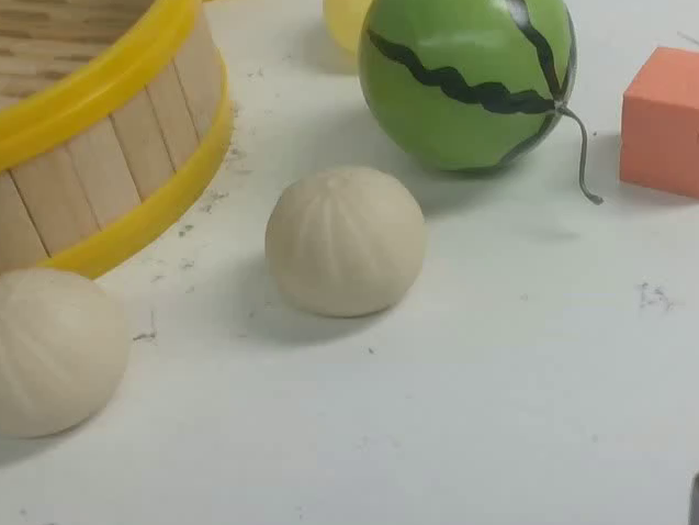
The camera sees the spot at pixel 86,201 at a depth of 33.5 cm.
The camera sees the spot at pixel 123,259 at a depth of 35.6 cm.
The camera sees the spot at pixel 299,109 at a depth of 41.8 cm.
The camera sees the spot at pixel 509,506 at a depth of 25.4 cm.
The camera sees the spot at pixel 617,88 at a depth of 39.6 cm.
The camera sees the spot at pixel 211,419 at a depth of 29.4 cm.
